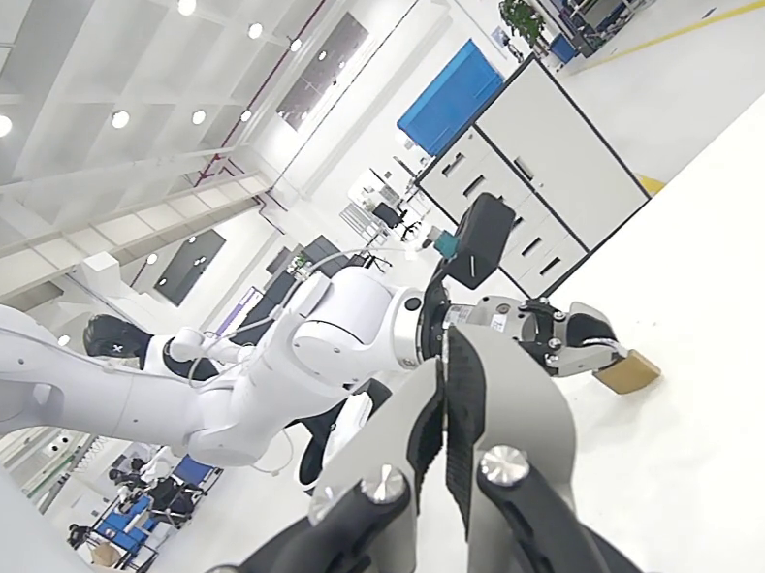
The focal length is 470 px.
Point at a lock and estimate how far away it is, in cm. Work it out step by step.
Location: (635, 371)
Endpoints: (608, 388), (650, 361)
Apparent span = √((650 − 608)² + (388 − 361)²) = 50 px
Real span ≈ 3.8 cm
Distance = focal length × real span / apparent span = 470 × 3.8 / 50 = 35.7 cm
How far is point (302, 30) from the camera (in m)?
5.255
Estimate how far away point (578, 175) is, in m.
1.780
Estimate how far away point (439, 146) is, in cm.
183.1
